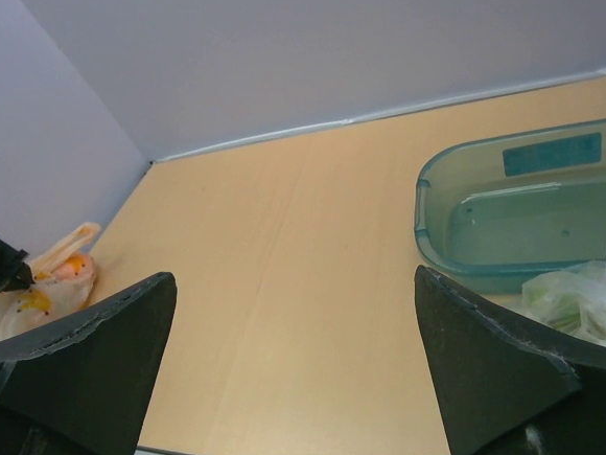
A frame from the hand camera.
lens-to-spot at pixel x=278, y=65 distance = 91 centimetres
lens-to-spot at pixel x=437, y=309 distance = 12 centimetres
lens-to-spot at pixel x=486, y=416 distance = 9 centimetres
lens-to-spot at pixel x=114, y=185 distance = 111 centimetres
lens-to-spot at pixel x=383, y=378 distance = 50 centimetres
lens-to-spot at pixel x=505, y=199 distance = 62 centimetres
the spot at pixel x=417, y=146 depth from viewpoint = 79 centimetres
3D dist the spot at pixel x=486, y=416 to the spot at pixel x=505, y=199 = 60 centimetres
